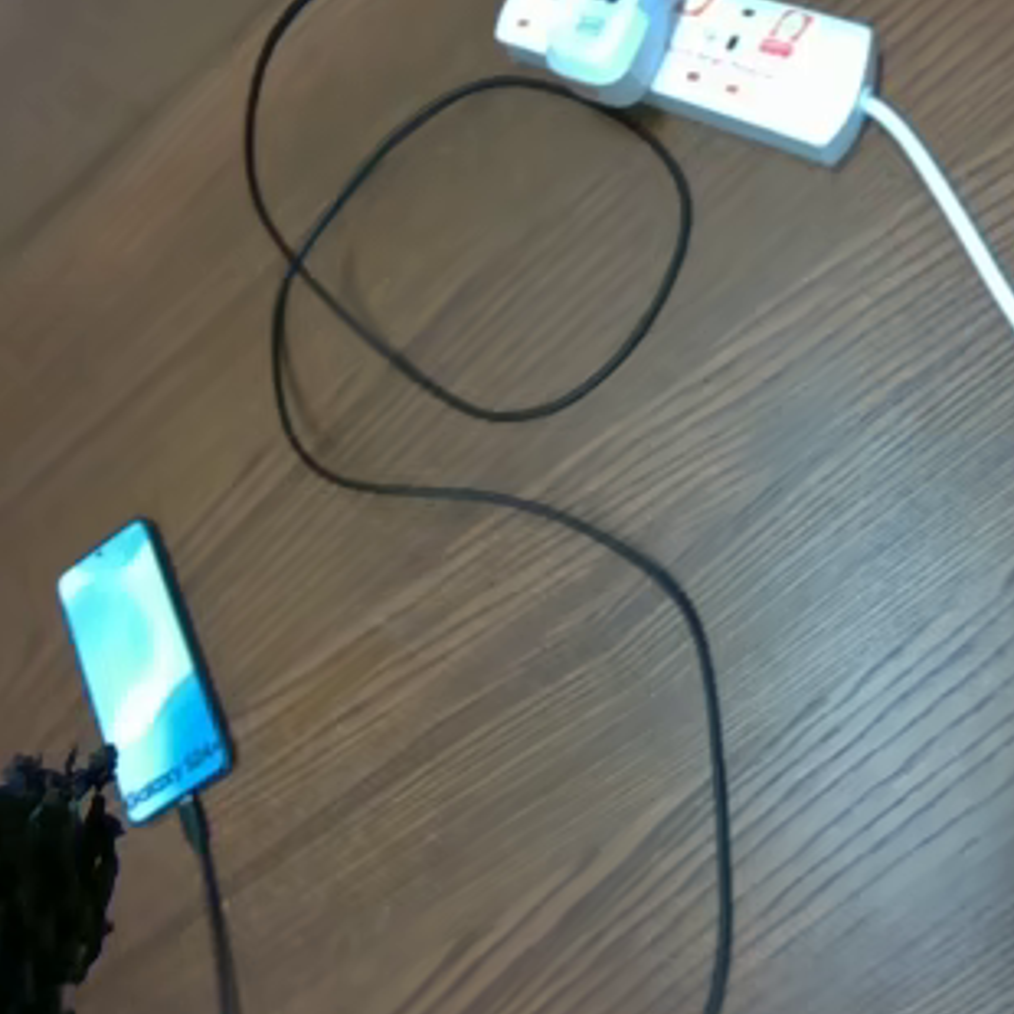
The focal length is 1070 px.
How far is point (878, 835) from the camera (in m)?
0.447
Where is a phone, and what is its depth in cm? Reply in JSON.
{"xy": [122, 610], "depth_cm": 60.2}
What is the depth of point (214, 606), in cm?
59.0
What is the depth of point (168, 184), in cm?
67.1
